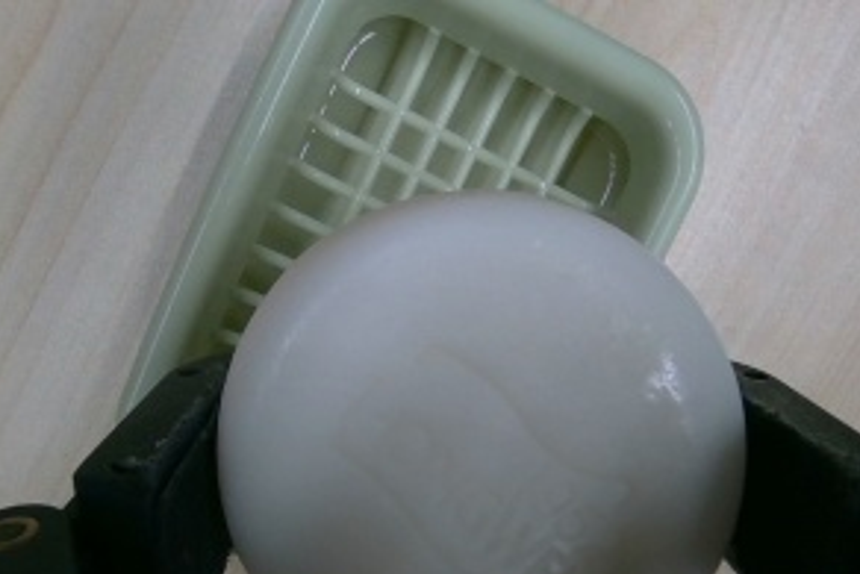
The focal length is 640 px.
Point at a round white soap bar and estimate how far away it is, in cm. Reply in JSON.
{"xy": [481, 419], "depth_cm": 7.1}
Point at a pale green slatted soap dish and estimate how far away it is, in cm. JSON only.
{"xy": [425, 95], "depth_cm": 13.7}
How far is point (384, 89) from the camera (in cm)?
14.0
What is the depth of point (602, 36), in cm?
12.3
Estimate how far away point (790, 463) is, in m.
0.07
